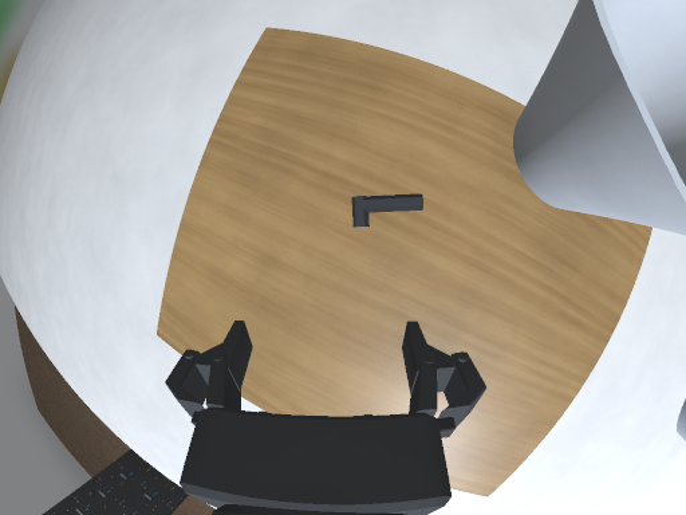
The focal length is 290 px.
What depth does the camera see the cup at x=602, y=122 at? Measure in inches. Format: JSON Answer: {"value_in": 1.7}
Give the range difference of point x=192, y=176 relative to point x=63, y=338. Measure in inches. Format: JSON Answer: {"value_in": -2.8}
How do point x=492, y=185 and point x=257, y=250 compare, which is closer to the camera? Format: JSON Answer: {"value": "point x=492, y=185"}
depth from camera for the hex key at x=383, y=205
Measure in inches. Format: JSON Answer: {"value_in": 5.3}
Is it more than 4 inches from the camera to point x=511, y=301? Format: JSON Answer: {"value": true}
